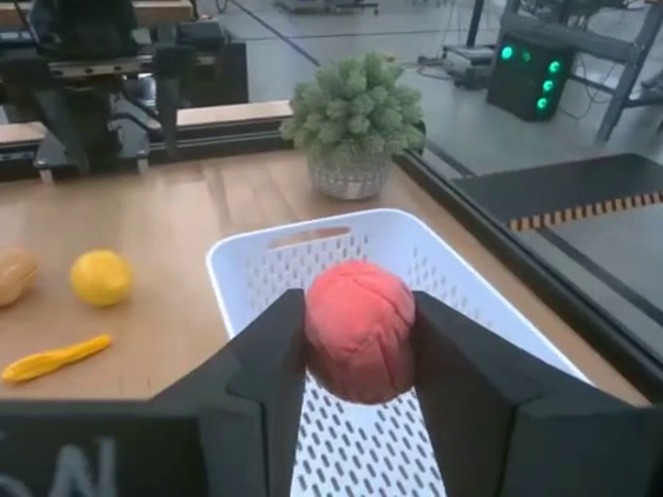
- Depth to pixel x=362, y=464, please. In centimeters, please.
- 26.2 centimeters or so.
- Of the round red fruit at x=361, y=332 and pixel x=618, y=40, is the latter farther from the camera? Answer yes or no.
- Yes
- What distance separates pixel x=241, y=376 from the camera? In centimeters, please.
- Close to 6.5 centimeters.
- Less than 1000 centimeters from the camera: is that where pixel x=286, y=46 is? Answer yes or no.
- Yes
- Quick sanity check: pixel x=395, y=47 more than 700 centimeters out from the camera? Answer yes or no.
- No
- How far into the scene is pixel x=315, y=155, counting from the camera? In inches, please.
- Its depth is about 18.2 inches.
